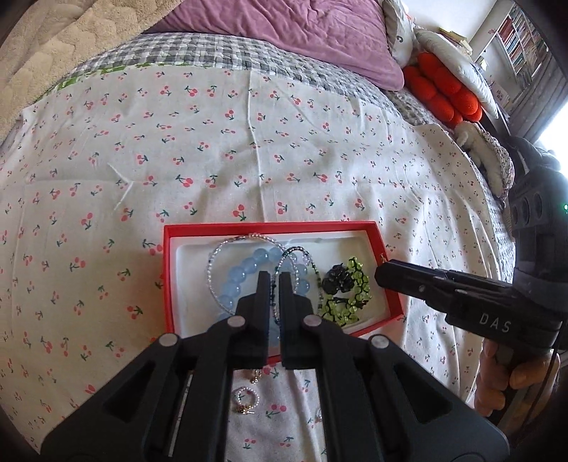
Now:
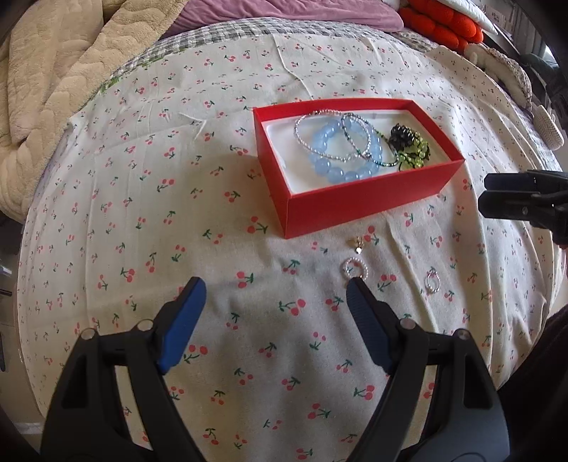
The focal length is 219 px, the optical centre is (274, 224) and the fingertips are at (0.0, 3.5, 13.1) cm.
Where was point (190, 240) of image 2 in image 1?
[95, 345]
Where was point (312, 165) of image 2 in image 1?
[218, 312]
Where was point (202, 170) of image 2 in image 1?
[111, 264]
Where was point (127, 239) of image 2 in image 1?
[43, 309]
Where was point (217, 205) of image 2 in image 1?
[119, 317]
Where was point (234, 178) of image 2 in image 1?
[139, 289]
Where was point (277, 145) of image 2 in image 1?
[182, 278]
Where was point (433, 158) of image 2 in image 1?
[370, 305]
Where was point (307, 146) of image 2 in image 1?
[213, 293]
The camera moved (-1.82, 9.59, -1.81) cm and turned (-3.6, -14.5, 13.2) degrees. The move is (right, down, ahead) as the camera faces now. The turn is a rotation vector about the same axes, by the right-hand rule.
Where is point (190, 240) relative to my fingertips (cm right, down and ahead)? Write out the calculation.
Match in image 1: (95, 345)
Lens distortion: too large to triangulate
Estimated depth ≈ 15.4 cm
Right of the camera ≈ -6.2 cm
Down from the camera ≈ 1.2 cm
Offset = (right, down, depth) - fingertips = (-6.2, 1.2, 15.4) - (0.0, 3.5, 13.1) = (-6.2, -2.3, 2.3) cm
Between the fingers? no
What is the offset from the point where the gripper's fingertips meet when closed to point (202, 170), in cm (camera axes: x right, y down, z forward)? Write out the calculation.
Match in image 1: (111, 264)
Lens distortion: too large to triangulate
Estimated depth ≈ 18.6 cm
Right of the camera ≈ -6.5 cm
Down from the camera ≈ -4.8 cm
Offset = (right, down, depth) - fingertips = (-6.5, -4.8, 18.6) - (0.0, 3.5, 13.1) = (-6.5, -8.3, 5.5) cm
Between the fingers? no
